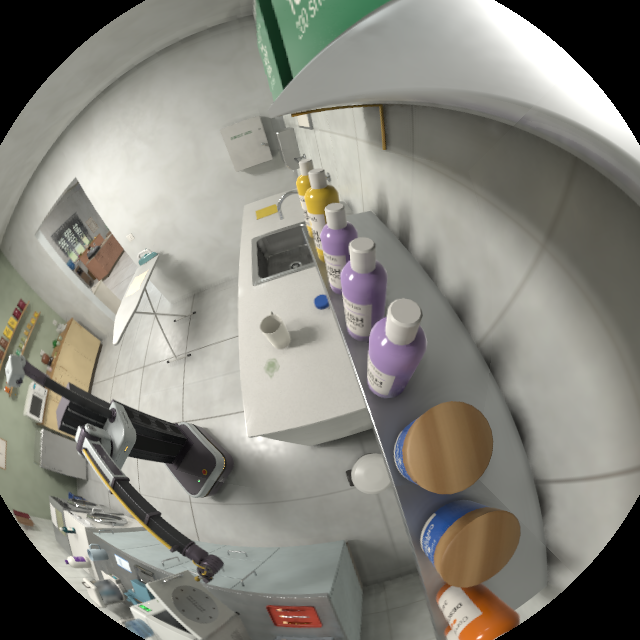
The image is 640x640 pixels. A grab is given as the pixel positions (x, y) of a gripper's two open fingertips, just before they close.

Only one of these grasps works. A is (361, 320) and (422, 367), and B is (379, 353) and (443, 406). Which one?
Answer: A

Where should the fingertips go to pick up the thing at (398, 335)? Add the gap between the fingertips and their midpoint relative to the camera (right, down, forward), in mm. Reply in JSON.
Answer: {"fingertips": [[367, 324], [431, 348]], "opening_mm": 60, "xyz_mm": [68, 14, 180]}

